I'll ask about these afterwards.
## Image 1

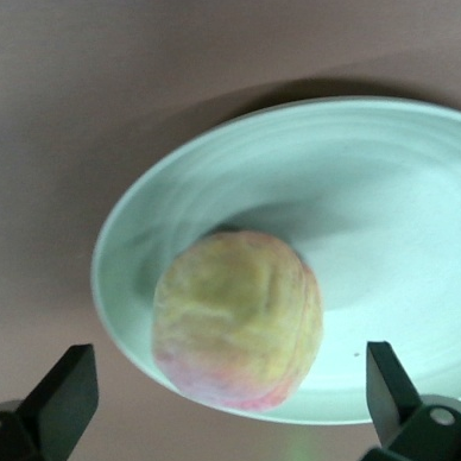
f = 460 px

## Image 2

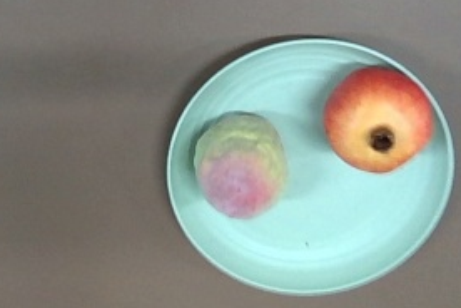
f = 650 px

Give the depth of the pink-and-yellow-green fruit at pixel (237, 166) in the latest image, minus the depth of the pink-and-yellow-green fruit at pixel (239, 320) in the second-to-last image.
0.295 m

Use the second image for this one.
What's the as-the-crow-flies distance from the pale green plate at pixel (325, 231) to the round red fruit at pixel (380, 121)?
0.155 m

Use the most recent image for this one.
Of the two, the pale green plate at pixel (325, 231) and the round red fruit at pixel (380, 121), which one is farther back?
the pale green plate

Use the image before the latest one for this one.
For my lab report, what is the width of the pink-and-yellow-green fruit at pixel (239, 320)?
0.077 m

